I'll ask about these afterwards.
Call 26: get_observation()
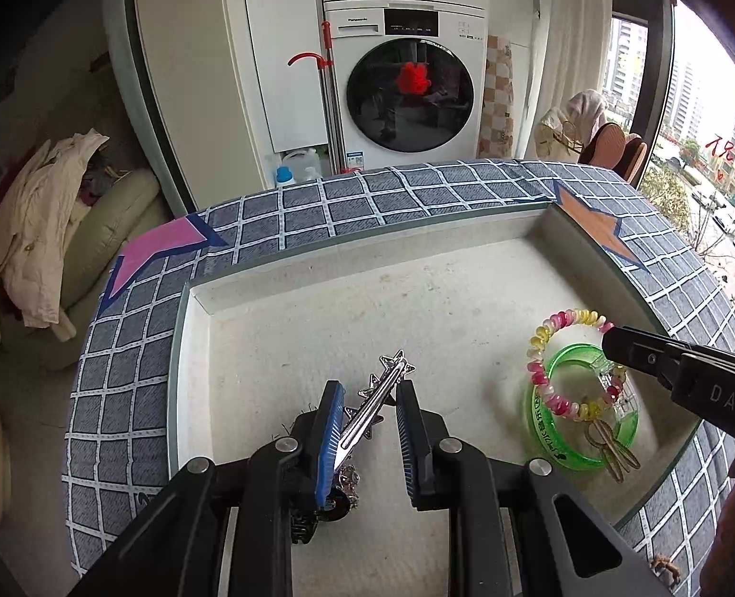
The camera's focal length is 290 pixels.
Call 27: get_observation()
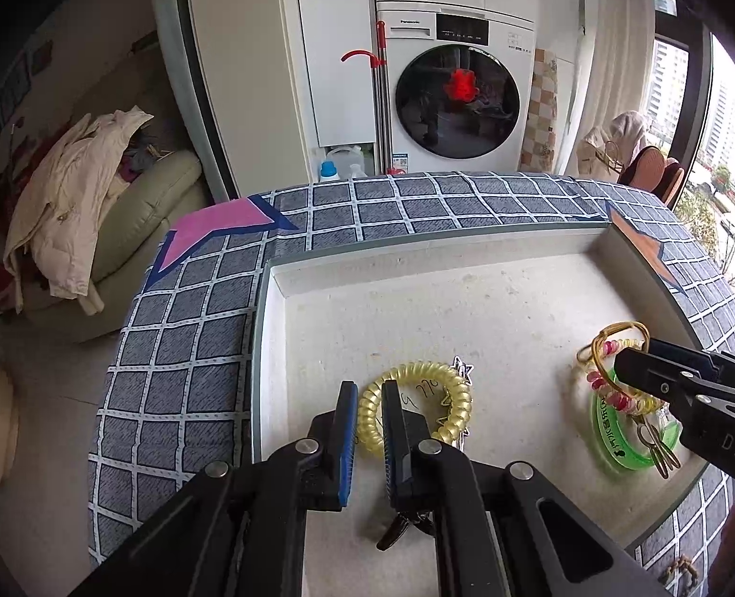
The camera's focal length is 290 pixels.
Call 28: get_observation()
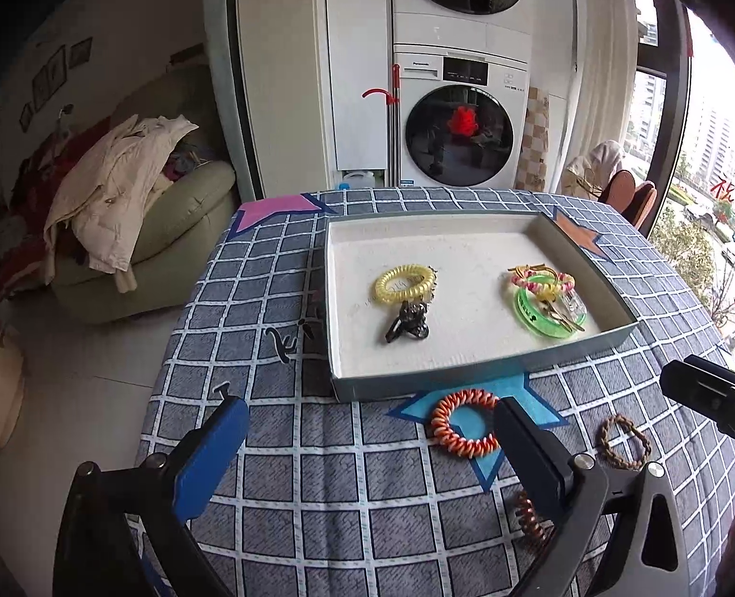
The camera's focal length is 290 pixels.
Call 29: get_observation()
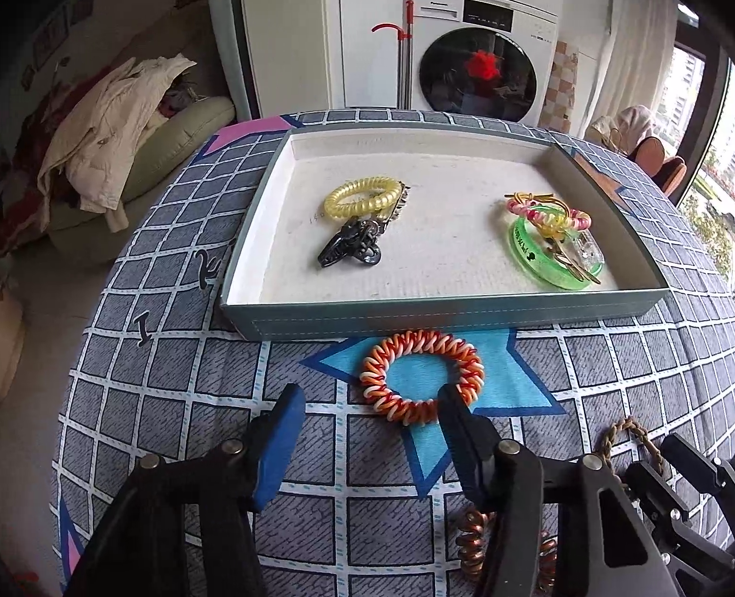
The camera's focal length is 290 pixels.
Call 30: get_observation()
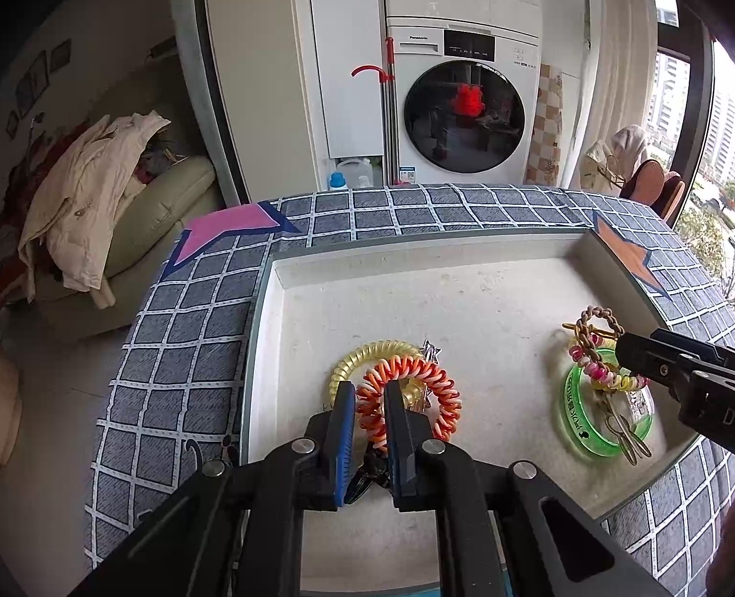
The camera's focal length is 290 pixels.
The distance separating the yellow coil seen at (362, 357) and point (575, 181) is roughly 1157 millimetres.
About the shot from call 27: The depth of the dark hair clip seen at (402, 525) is 94 millimetres.
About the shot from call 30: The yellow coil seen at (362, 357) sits 175 millimetres from the camera.
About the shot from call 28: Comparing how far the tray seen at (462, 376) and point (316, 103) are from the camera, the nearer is the tray seen at (462, 376).
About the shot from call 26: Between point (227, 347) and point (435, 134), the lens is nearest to point (227, 347).
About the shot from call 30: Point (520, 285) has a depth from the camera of 216 millimetres.
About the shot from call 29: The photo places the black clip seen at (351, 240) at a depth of 173 millimetres.
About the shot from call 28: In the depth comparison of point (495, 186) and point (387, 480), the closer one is point (387, 480).
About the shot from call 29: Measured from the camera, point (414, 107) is 1039 millimetres away.
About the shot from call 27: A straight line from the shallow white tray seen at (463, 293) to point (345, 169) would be 1034 millimetres long.
